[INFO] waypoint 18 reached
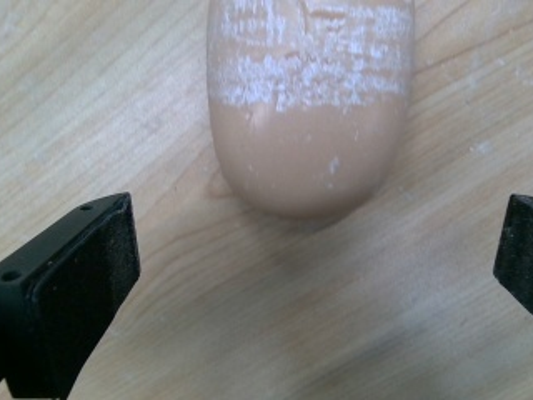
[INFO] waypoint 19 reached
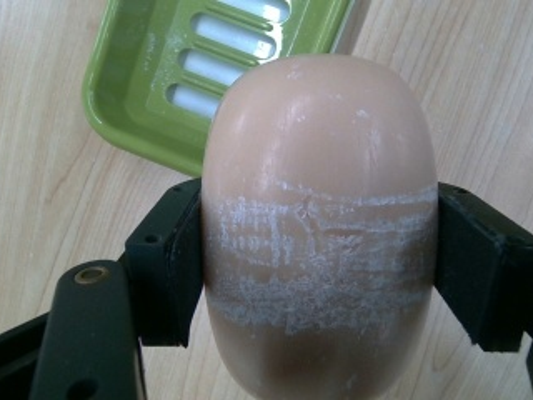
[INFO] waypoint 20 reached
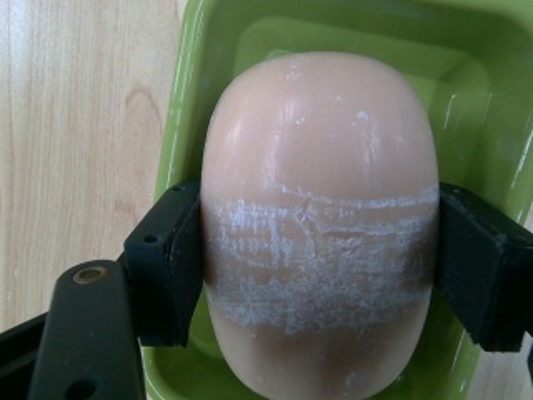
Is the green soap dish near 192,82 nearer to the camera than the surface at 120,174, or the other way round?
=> the green soap dish near 192,82
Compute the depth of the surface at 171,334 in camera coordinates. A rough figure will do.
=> about 67 mm
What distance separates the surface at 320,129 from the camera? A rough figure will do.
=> about 65 mm
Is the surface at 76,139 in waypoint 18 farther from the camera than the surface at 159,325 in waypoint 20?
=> yes
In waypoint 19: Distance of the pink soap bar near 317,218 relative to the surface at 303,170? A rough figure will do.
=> about 9 mm
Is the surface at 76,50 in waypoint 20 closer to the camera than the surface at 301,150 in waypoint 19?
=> no
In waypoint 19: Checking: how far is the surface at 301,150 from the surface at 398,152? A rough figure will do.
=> about 19 mm
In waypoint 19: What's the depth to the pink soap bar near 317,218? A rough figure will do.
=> about 65 mm
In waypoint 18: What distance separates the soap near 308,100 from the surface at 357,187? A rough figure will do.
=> about 27 mm
